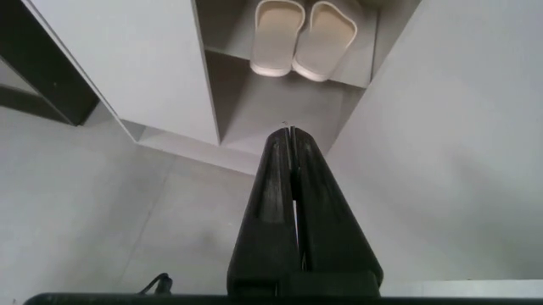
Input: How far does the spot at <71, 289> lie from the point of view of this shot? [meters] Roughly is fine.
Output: 0.68
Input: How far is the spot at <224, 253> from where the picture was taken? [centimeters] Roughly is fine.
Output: 70
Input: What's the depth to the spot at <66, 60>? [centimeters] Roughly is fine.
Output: 71
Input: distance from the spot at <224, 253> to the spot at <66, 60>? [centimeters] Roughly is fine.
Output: 64
